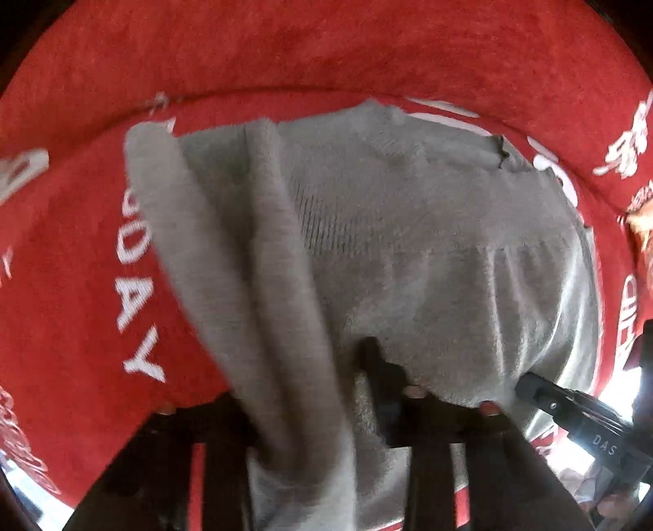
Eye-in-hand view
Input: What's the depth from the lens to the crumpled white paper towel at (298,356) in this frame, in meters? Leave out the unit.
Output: no crumpled white paper towel in this image
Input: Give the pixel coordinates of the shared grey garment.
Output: (408,245)
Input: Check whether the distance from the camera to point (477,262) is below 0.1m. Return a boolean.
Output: false
